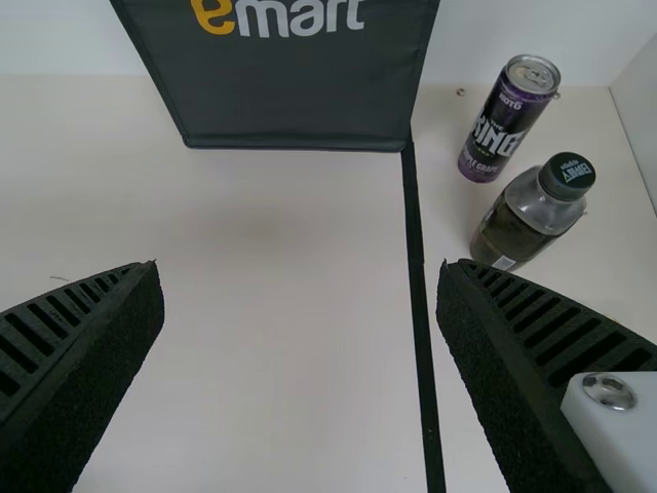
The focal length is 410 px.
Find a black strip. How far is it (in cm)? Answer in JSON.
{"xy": [434, 469], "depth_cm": 38.0}
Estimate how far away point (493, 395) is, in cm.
7.9
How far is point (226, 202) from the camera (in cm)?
50.1
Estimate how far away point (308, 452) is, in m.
0.385
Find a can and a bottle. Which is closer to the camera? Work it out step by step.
Can: pixel (526, 86), depth: about 39.0 cm
Bottle: pixel (539, 205), depth: about 35.2 cm
Comparison: 35.2 < 39.0
Answer: bottle
